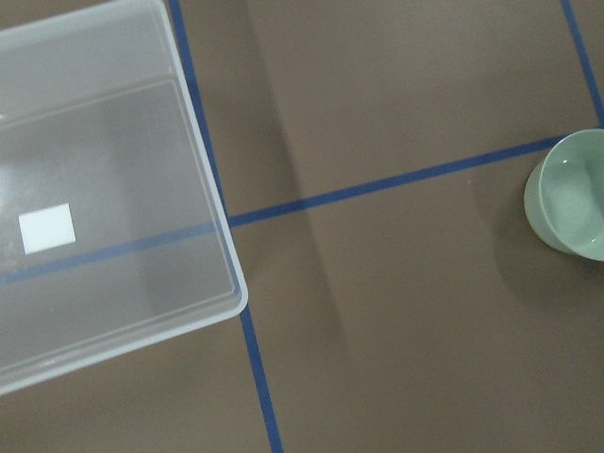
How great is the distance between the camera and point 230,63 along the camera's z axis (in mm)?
439

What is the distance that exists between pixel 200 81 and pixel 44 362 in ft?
0.974

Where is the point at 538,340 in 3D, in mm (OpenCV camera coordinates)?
(226, 107, 420)

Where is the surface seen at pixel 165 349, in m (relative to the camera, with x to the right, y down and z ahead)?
(-0.123, 0.108, 0.394)

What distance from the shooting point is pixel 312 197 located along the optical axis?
1.395 ft

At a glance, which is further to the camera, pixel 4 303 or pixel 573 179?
pixel 573 179

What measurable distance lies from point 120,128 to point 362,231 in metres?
0.253

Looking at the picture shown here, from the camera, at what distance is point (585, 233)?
0.435m

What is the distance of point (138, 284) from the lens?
15.81 inches

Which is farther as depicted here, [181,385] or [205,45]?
[205,45]

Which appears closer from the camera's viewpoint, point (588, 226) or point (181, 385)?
point (181, 385)

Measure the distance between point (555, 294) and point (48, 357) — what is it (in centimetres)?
47.6

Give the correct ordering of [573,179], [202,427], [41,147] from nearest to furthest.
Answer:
[202,427] < [41,147] < [573,179]

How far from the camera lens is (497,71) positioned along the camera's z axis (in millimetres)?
458

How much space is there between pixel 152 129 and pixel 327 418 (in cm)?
31.6

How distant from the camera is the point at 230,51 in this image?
0.441 metres

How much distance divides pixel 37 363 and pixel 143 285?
0.370 ft

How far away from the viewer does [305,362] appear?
1.318 ft

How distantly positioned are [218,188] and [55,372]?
0.202m

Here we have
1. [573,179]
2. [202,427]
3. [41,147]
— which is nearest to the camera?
[202,427]

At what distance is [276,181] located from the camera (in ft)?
1.394

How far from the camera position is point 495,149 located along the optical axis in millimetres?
446

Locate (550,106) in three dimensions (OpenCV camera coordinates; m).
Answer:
(0.259, -0.128, 0.457)
